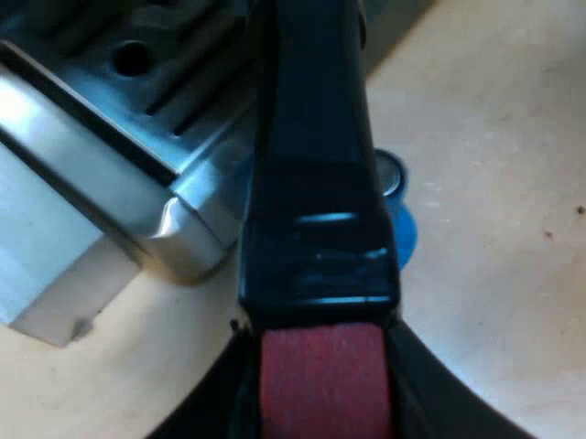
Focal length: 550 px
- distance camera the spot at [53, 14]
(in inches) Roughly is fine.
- 10 in
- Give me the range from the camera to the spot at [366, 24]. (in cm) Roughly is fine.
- 26 cm
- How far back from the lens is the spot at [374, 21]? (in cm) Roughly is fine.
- 26 cm
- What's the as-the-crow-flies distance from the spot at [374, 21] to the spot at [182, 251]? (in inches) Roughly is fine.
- 5 in
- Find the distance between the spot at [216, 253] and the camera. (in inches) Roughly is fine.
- 10 in
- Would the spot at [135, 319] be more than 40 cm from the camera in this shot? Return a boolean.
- false
